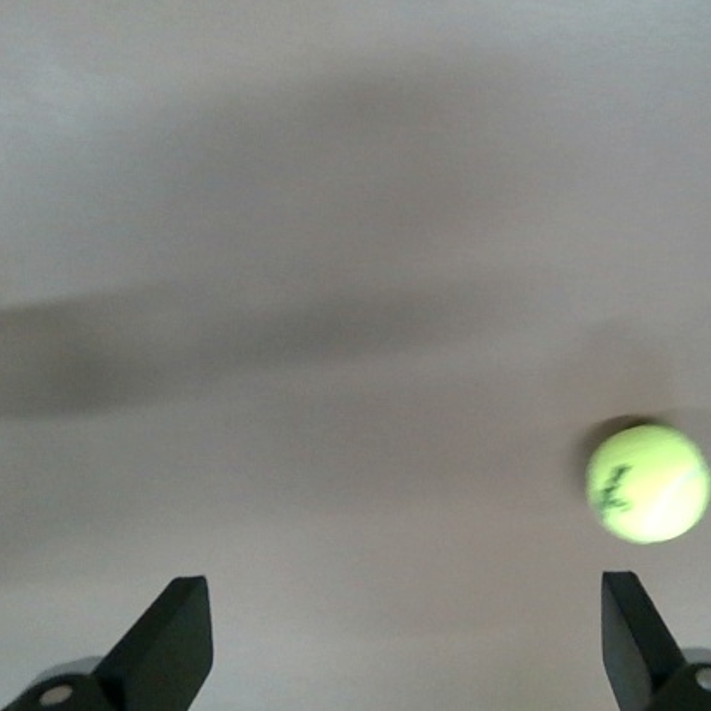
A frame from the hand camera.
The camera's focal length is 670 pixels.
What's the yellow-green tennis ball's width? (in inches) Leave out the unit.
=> 2.7
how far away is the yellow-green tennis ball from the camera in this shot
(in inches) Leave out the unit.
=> 14.7
